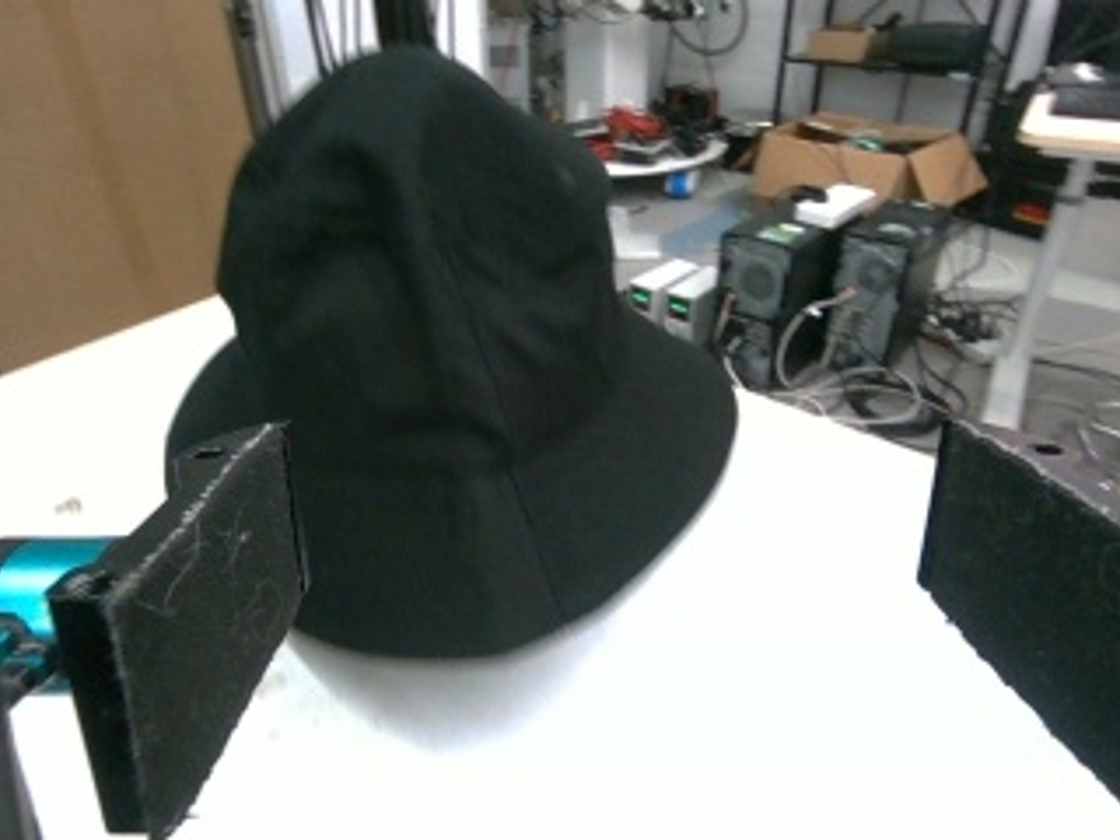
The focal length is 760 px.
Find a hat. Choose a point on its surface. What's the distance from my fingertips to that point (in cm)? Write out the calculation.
Where the fingertips would meet: pixel (592, 463), depth ~ 11.2 cm
Hat: pixel (509, 418), depth ~ 27.0 cm
Forward = object depth - fingertip depth = 27.0 - 11.2 = 15.8 cm
Right of the fingertips ~ -1.7 cm
Down from the fingertips ~ -0.7 cm
Distance = sqrt(forward**2 + right**2 + down**2) = sqrt(15.8**2 + (-1.7)**2 + (-0.7)**2) = 15.9 cm
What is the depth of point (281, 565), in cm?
9.4
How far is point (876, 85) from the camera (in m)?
2.95
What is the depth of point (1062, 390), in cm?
169.6
